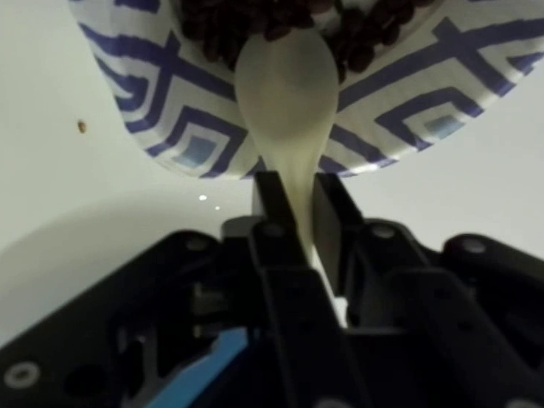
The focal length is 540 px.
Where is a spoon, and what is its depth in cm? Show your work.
Position in the image: (285, 72)
Edge pixels: (278, 39), (312, 231)
Apparent span = √((312 - 278)² + (231 - 39)²) = 195 px
Real span ≈ 6.6 cm
Distance from the camera = focal length · real span / apparent span = 540 · 6.6 / 195 = 18.3 cm
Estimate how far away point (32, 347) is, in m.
0.089
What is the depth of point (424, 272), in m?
0.104
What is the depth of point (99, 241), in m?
0.256
